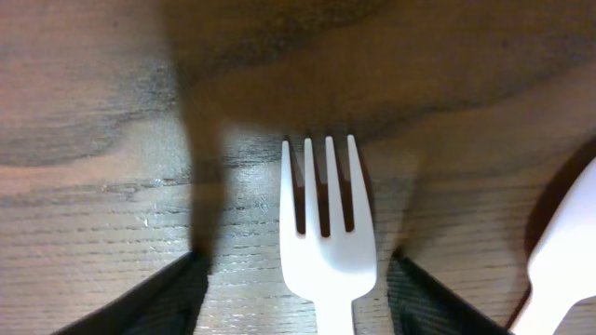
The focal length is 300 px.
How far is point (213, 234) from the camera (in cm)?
8.8
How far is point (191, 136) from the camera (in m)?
0.072
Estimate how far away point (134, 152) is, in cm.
7.5
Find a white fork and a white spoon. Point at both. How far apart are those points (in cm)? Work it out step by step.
White fork: at (328, 263), depth ≈ 8.4 cm
White spoon: at (562, 264), depth ≈ 8.8 cm
Gap in the image plane ≈ 7.0 cm
Depth gap = 8.8 − 8.4 = 0.4 cm
Distance = √(gap in the image plane² + depth gap²) = √(7.0² + 0.4²) = 7.0 cm
